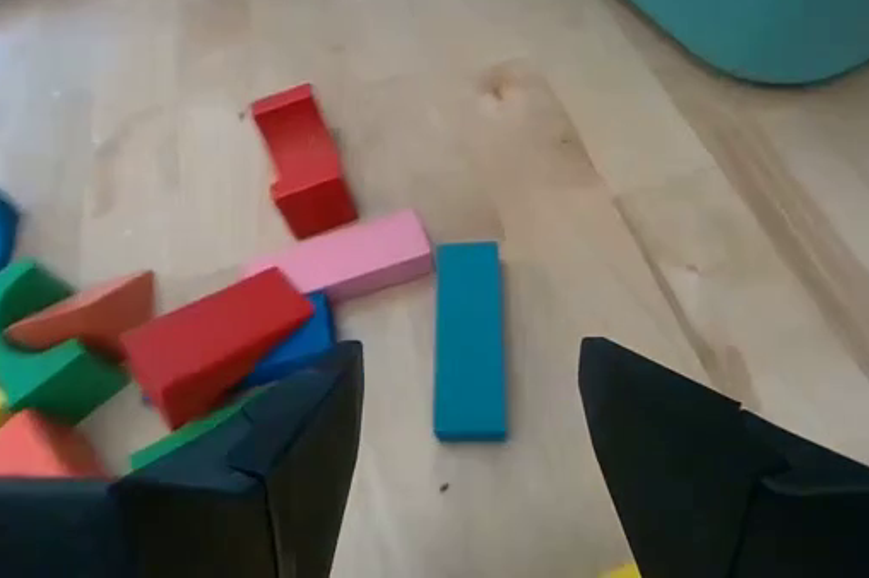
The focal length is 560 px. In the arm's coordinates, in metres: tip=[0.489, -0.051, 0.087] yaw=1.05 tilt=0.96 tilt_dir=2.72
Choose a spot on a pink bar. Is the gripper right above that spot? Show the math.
Pink bar: at (363, 259)
Spot straight below the gripper: (492, 485)
Gap right in the picture: about -0.044 m
Gap up in the picture: about 0.081 m
Picture right, in the arm's axes = (cos(yaw), sin(yaw)) = (cos(1.05), sin(1.05)) = (0.498, 0.867)
Picture up, in the arm's axes = (-sin(yaw), cos(yaw)) = (-0.867, 0.498)
Move = gap right * picture right + gap up * picture up = -0.044 * (0.498, 0.867) + 0.081 * (-0.867, 0.498) = (-0.092, 0.002) m
Goal = tip + move = (0.489, -0.051) + (-0.092, 0.002) = (0.397, -0.049) m
Distance to move = sqrt((-0.092)^2 + 0.002^2) = 0.092 m
Lined up (within 0.02 m)? 0.092 >= 0.02, so no
